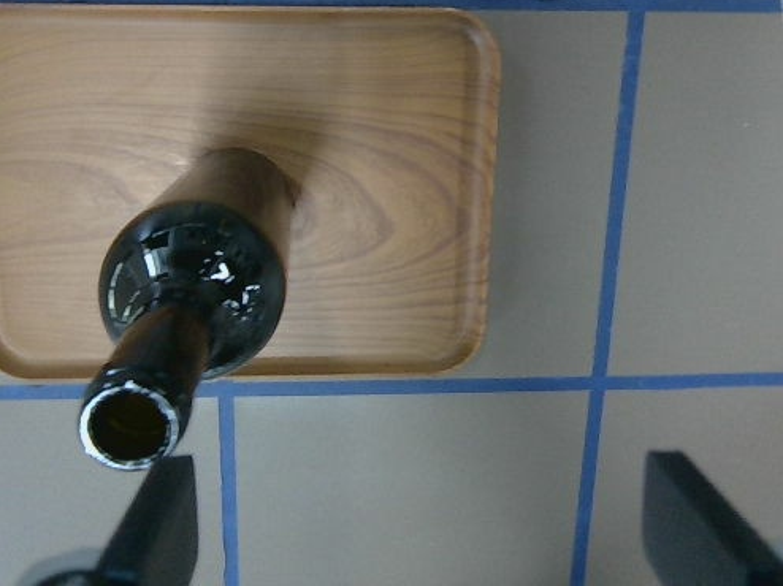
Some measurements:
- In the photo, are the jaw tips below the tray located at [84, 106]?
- yes
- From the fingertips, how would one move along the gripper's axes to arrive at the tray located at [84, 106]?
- left 16.9 cm; up 8.8 cm; forward 27.0 cm
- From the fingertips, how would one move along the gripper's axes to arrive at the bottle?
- left 7.3 cm; up 2.2 cm; forward 11.1 cm
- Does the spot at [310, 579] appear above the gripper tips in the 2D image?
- no
